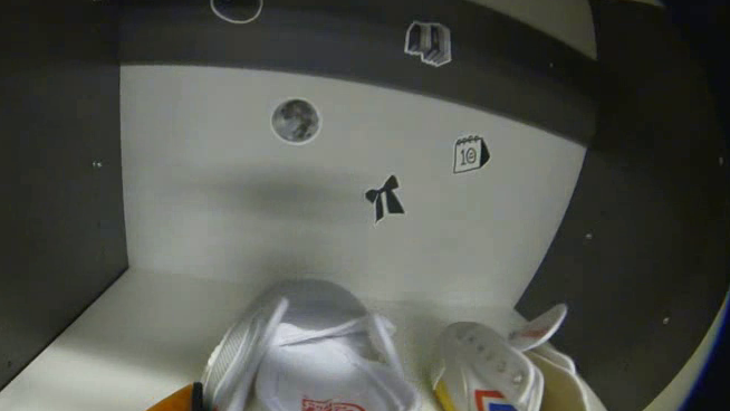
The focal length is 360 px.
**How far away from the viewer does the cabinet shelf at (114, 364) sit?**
Close to 17.2 centimeters.

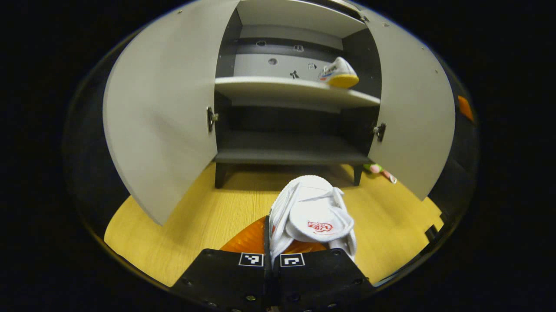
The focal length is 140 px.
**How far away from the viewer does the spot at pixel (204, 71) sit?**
Close to 19.1 centimeters.

